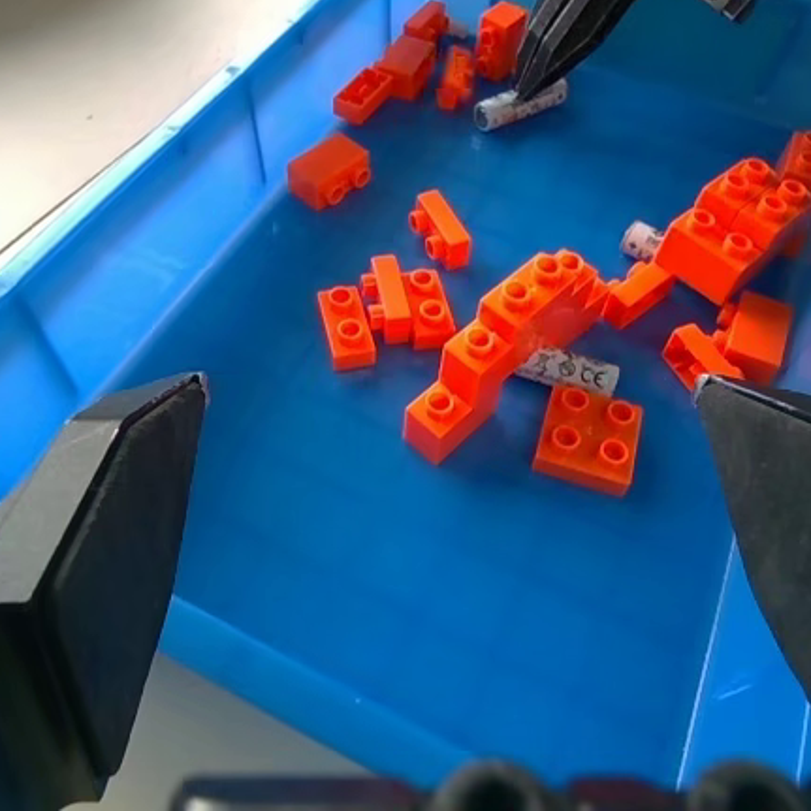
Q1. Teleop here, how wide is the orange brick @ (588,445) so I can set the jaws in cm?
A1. 3.0 cm

